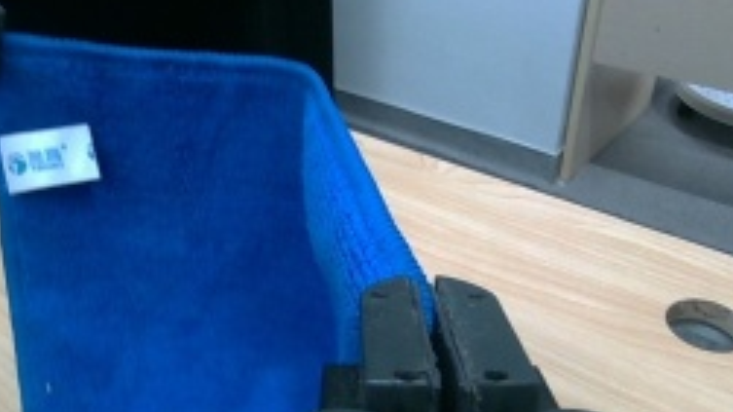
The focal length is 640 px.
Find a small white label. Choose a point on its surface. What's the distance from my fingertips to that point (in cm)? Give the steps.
Where the fingertips would meet: at (416, 325), depth ≈ 11.2 cm
Small white label: at (48, 156), depth ≈ 23.6 cm
Forward = object depth − fingertip depth = 23.6 − 11.2 = 12.4 cm
Right of the fingertips ≈ -12.8 cm
Down from the fingertips ≈ -5.6 cm
Total distance = √(forward² + right² + down²) = √(12.4² + (-12.8)² + (-5.6)²) = 18.7 cm
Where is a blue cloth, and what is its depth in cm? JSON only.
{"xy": [188, 267], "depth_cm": 25.9}
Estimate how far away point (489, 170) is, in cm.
171.6
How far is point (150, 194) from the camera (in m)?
0.247
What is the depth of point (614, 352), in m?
0.385
